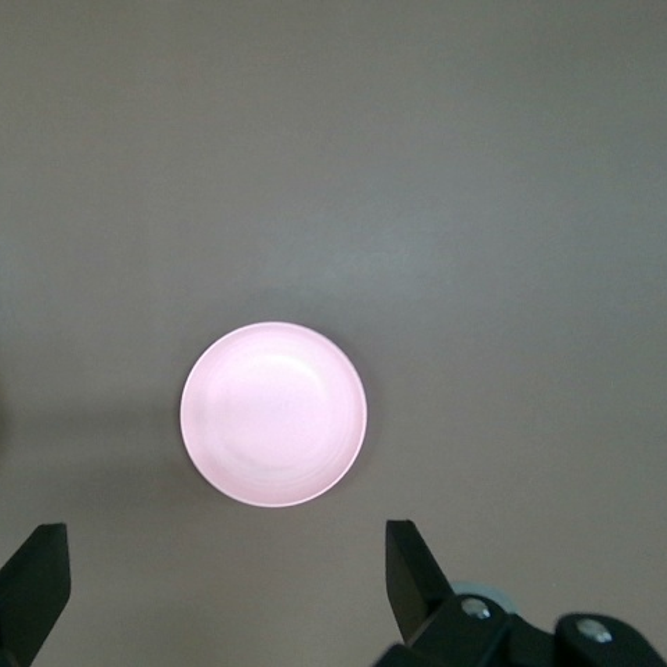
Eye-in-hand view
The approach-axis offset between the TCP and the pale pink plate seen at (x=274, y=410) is 41.7 cm.
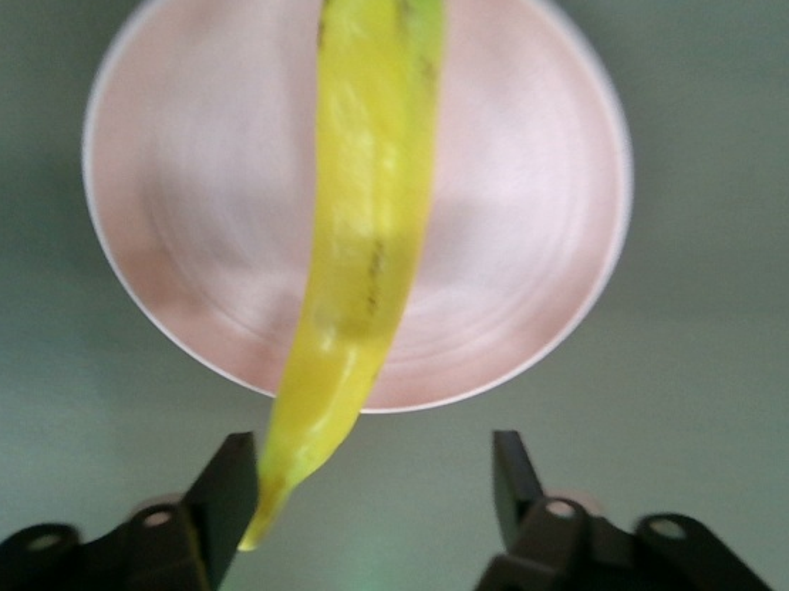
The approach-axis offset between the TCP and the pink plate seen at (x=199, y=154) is 5.3 cm.
